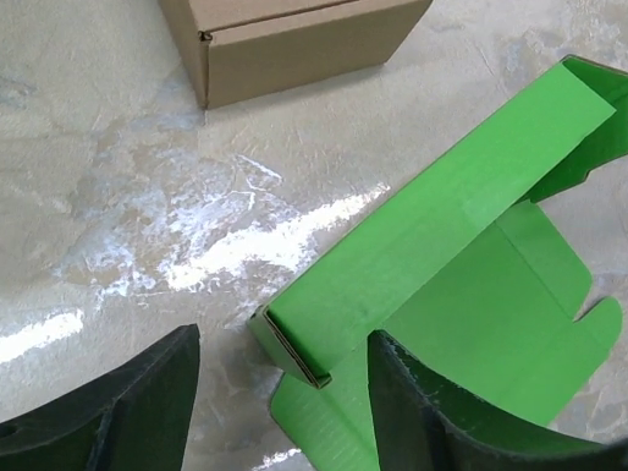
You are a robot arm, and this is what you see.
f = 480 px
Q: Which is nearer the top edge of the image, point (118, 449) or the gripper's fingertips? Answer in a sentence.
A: The gripper's fingertips are nearer the top of the image than point (118, 449).
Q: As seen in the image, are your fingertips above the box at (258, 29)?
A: No.
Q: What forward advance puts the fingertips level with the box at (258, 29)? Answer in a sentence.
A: Only counting the approach direction, the box at (258, 29) is forward of the fingertip plane by 8.7 centimetres.
